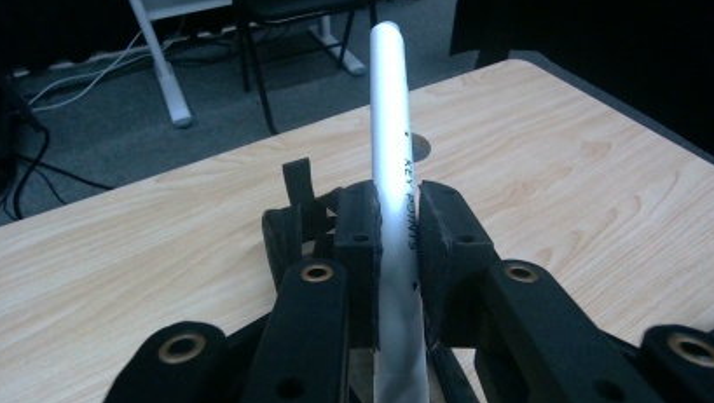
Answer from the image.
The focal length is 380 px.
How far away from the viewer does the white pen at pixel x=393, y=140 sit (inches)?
4.4

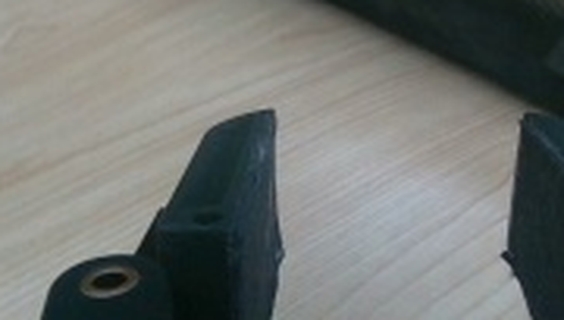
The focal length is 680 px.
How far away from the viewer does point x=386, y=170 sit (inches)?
8.9

